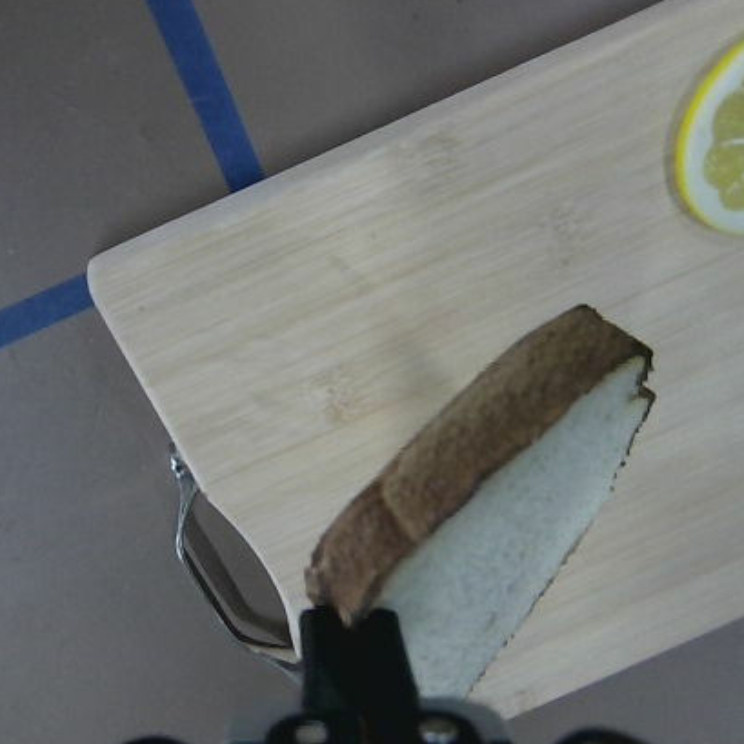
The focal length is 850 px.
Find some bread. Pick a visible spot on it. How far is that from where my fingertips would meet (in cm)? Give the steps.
Where the fingertips would meet: pixel (347, 661), depth ≈ 16.0 cm
Bread: pixel (453, 542), depth ≈ 15.3 cm
Ahead = object depth − fingertip depth = 15.3 − 16.0 = -0.7 cm
Right of the fingertips ≈ 1.9 cm
Down from the fingertips ≈ -2.4 cm
Total distance = √(ahead² + right² + down²) = √((-0.7)² + 1.9² + (-2.4)²) = 3.1 cm
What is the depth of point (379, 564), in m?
0.149
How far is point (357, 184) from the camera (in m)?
0.215
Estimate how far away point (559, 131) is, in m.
0.219
